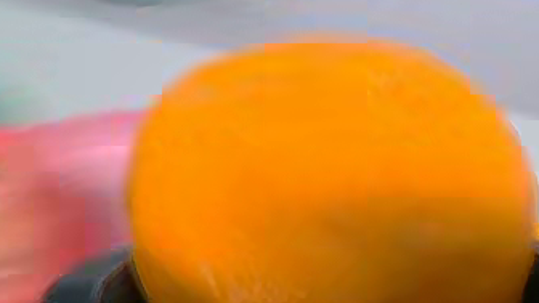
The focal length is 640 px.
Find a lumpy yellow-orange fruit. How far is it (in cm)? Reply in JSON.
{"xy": [334, 199], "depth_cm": 7.4}
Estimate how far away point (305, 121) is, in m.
0.079
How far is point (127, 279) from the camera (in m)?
0.082
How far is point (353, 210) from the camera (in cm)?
7.3
